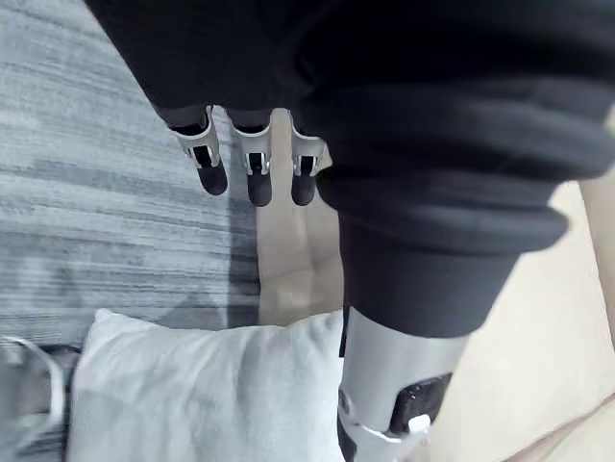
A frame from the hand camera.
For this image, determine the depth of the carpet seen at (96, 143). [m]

Roughly 0.448 m from the viewpoint.

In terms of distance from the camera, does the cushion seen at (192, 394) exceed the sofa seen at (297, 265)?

No.

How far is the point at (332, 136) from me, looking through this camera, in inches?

2.4 in or so.

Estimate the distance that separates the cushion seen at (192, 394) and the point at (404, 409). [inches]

Somewhere around 9.2 in.

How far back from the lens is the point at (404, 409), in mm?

Depth: 76 mm.

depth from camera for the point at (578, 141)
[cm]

4.9 cm or so.

